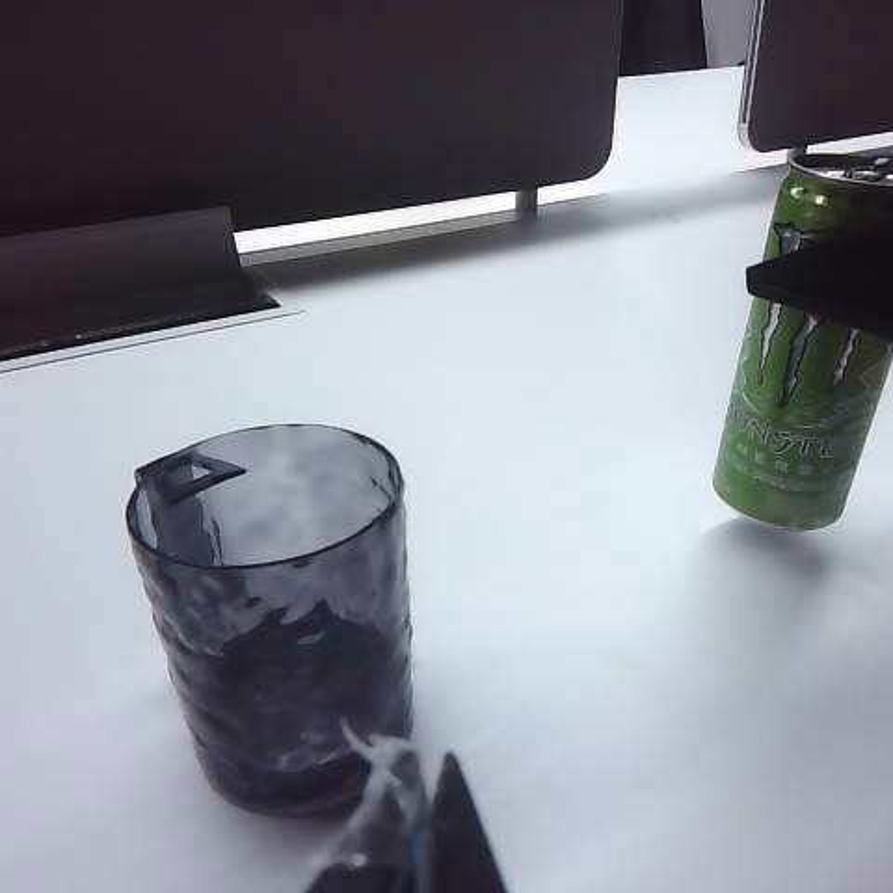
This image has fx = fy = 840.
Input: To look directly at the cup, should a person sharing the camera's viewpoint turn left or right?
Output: left
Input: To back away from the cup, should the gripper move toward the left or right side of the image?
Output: right
